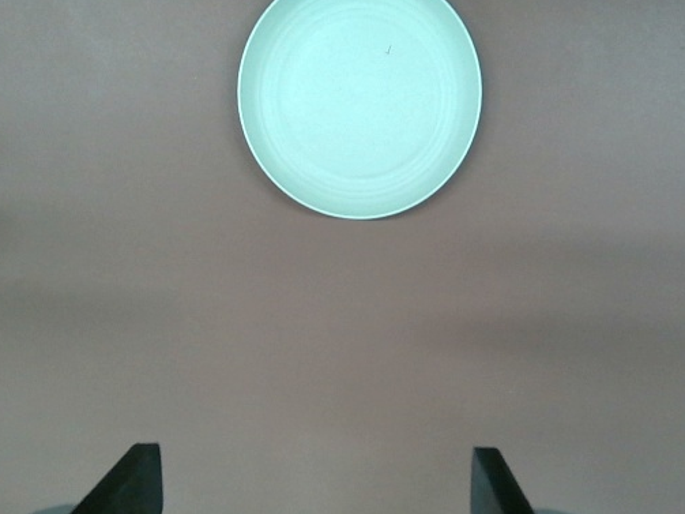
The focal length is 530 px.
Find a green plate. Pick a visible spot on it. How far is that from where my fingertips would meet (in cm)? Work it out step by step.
Where the fingertips would meet: at (321, 458), depth ≈ 16.4 cm
Green plate: at (360, 86), depth ≈ 50.2 cm
Forward = object depth - fingertip depth = 50.2 - 16.4 = 33.8 cm
Right of the fingertips ≈ 1.5 cm
Down from the fingertips ≈ -23.1 cm
Straight-line distance = sqrt(forward^2 + right^2 + down^2) = sqrt(33.8^2 + 1.5^2 + (-23.1)^2) = 41.0 cm
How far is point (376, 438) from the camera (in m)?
0.61
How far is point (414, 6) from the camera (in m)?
0.47
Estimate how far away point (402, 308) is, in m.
0.56
